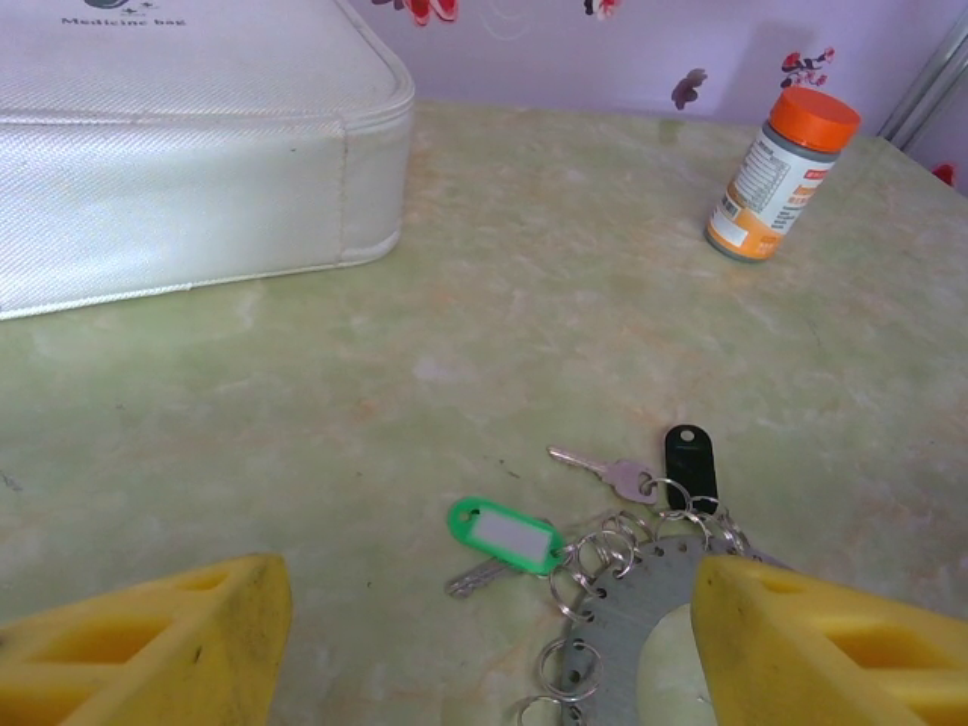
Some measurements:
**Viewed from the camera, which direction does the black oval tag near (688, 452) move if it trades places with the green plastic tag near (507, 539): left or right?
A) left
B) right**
A

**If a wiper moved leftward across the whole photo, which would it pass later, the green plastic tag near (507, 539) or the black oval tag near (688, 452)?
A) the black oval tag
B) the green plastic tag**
B

